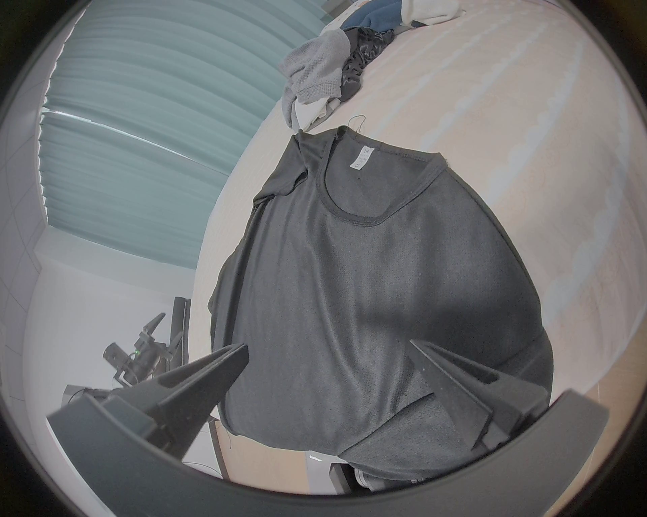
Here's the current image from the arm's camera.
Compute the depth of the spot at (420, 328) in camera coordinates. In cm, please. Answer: 9.9 cm
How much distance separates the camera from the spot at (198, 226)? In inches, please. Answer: 70.6 in
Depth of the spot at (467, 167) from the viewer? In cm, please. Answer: 10.1 cm
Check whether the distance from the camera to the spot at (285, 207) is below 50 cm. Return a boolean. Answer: true
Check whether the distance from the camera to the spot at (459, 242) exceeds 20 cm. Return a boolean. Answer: false
